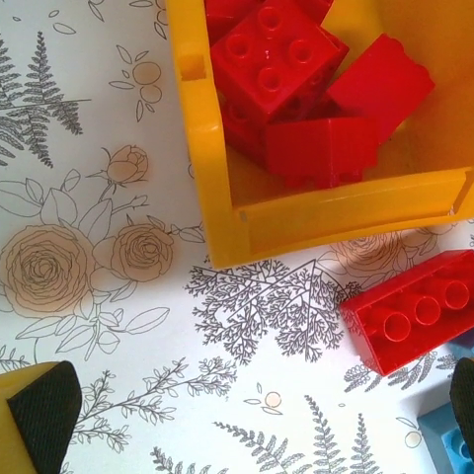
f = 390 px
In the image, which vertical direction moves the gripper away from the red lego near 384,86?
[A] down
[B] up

A

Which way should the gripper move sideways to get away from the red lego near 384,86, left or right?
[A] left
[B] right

A

